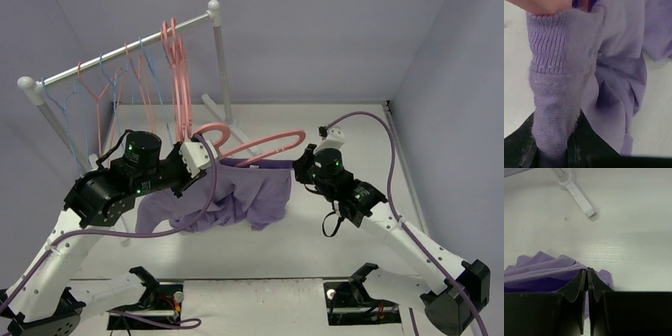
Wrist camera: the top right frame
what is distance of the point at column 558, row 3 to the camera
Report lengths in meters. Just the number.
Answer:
0.094
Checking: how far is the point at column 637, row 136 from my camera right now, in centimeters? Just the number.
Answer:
46.1
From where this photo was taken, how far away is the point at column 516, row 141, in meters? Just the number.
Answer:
0.096
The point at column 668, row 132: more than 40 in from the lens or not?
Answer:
No
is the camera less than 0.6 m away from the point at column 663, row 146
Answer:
Yes
